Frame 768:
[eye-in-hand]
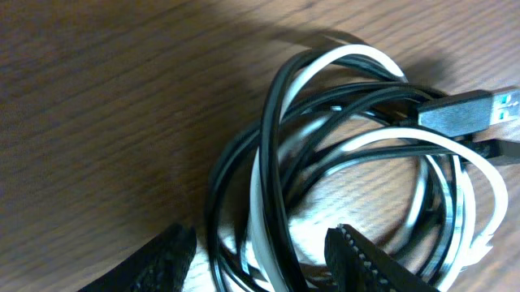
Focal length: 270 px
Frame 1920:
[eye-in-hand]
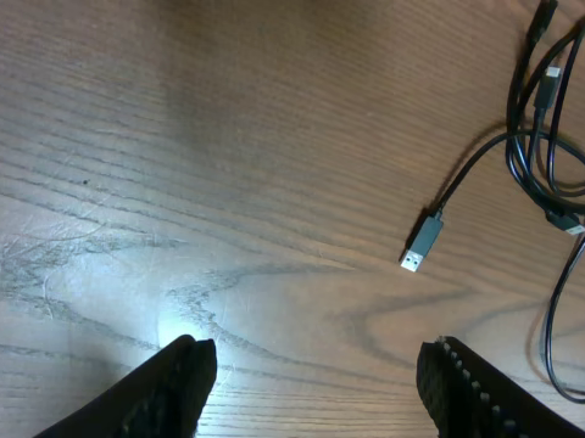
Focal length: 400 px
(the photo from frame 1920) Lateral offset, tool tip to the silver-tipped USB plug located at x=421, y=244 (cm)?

Right by 7.0 cm

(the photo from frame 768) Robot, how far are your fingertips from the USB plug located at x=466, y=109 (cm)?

8.5 cm

